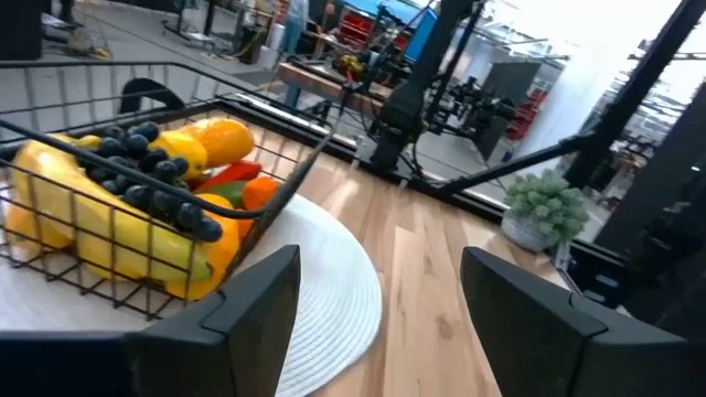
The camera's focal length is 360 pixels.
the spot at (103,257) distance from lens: 0.24 m
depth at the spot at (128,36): 3.83 m
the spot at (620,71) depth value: 3.87 m
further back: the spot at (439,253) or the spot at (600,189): the spot at (600,189)
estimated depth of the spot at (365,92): 1.75 m
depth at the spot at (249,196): 0.37 m
